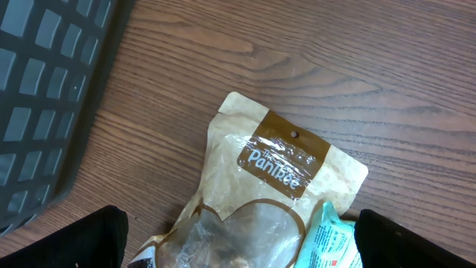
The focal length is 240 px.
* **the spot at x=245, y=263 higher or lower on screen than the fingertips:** lower
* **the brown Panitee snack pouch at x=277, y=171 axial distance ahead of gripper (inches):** 5
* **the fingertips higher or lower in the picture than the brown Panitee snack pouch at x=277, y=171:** lower
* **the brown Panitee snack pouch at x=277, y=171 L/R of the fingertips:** right
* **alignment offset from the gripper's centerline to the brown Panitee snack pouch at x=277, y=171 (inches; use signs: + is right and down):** 1, 2
